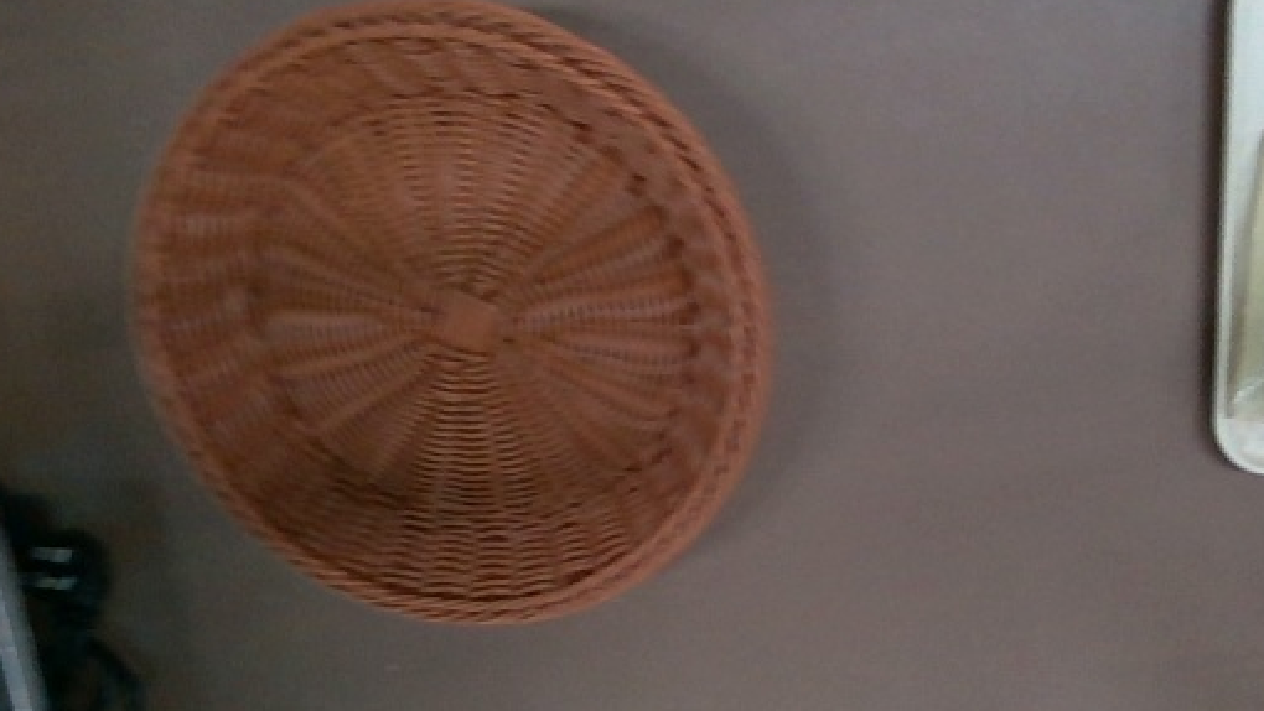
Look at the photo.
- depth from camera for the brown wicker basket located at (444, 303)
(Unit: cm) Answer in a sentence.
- It's roughly 48.2 centimetres from the lens.
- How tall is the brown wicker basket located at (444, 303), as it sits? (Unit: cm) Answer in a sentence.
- Its top is 6.0 centimetres up.
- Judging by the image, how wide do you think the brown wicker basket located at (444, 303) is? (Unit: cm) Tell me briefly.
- Best guess: 29.0 centimetres.
